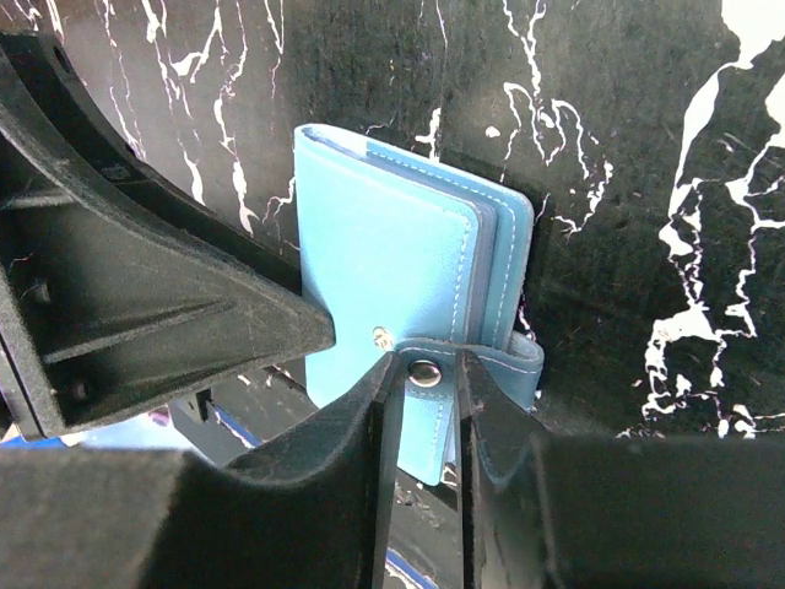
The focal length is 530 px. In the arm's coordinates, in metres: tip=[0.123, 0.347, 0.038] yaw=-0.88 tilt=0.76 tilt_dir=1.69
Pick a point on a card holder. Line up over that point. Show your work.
Card holder: pixel (415, 230)
Going straight down, the gripper lands at: (434, 356)
Gap right in the picture ~ -0.007 m
Gap up in the picture ~ 0.036 m
Picture right, in the arm's axes = (cos(yaw), sin(yaw)) = (cos(-0.88), sin(-0.88)) = (0.637, -0.771)
Picture up, in the arm's axes = (-sin(yaw), cos(yaw)) = (0.771, 0.637)
Move = gap right * picture right + gap up * picture up = -0.007 * (0.637, -0.771) + 0.036 * (0.771, 0.637) = (0.023, 0.028) m
Goal = tip + move = (0.123, 0.347) + (0.023, 0.028) = (0.146, 0.375) m
Distance to move = sqrt(0.023**2 + 0.028**2) = 0.036 m
Lined up before the move (within 0.02 m)? 0.036 >= 0.02, so no
